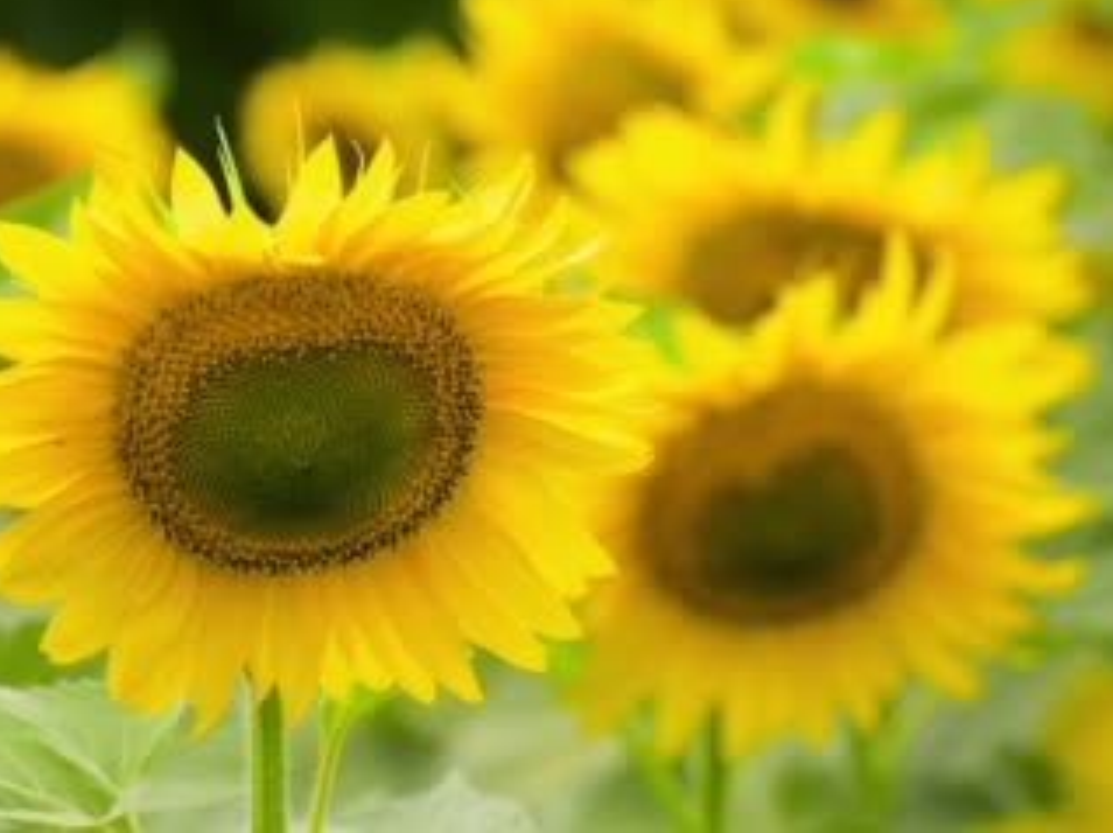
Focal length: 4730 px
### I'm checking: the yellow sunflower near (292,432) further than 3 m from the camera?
No.

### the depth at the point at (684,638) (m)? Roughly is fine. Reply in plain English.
That's 1.5 m.

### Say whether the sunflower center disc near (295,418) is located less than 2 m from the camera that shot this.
Yes.

